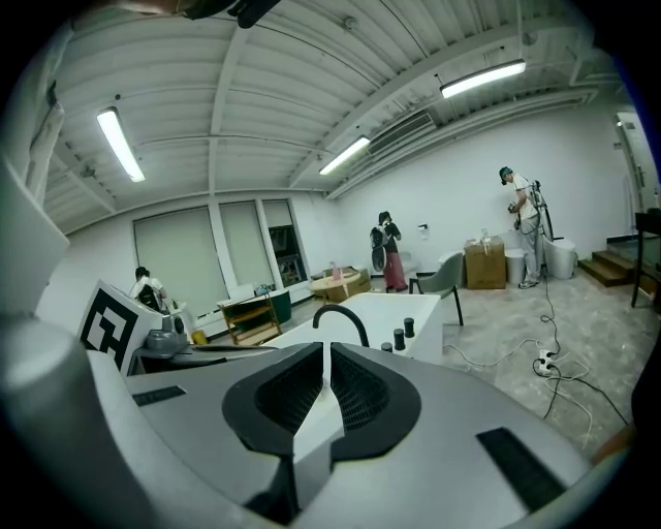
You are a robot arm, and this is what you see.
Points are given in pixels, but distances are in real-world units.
The estimated distance from pixel (354, 305) to pixel (297, 299) is 236 cm.
The estimated distance from pixel (184, 282) to pixel (417, 255) is 458 cm.
The estimated distance from pixel (250, 173) to pixel (392, 142) is 263 cm.
